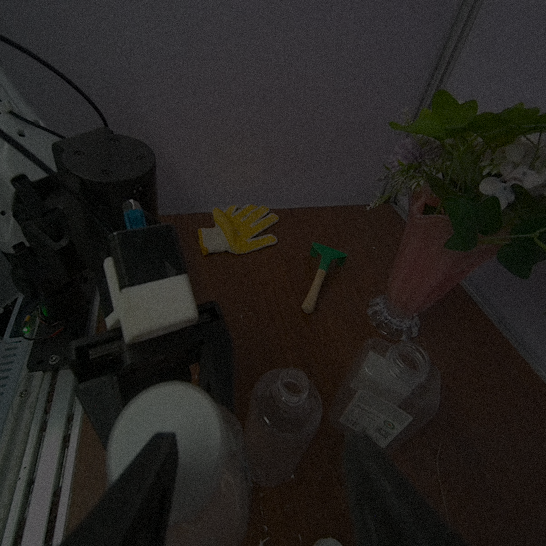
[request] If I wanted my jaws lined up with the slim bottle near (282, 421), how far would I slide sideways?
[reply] Right: 1.2 inches
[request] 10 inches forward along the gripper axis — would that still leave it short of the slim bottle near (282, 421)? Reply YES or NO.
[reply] NO
